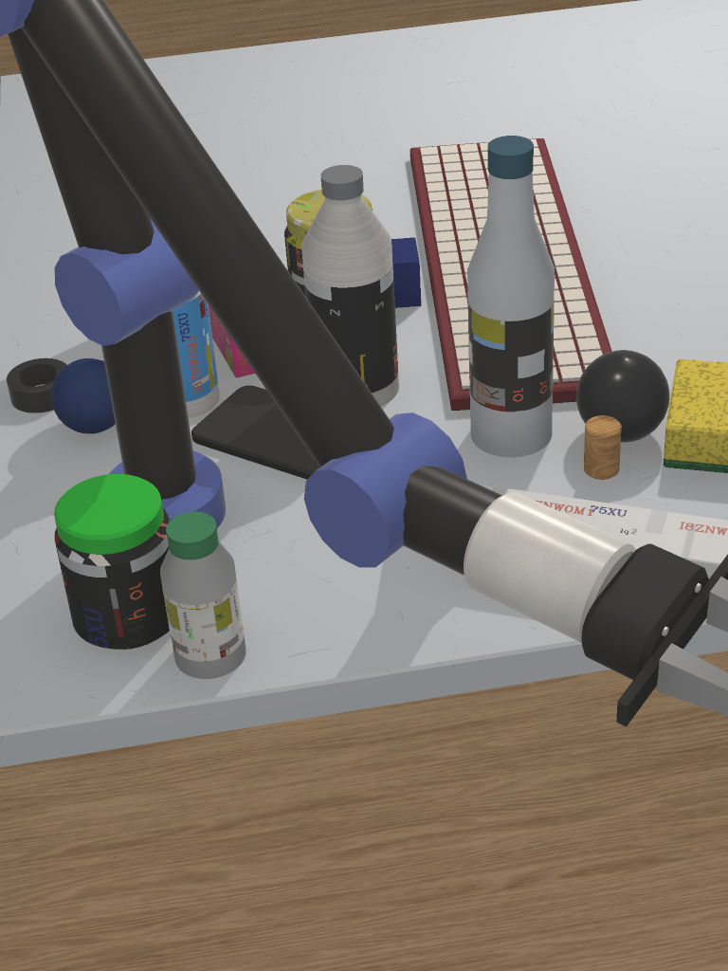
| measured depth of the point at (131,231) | 1005 millimeters |
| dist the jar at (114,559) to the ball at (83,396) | 241 millimeters |
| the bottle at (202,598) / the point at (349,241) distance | 318 millimeters |
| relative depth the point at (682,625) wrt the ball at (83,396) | -374 millimeters |
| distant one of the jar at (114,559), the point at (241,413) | the point at (241,413) |
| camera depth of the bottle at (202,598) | 984 millimeters |
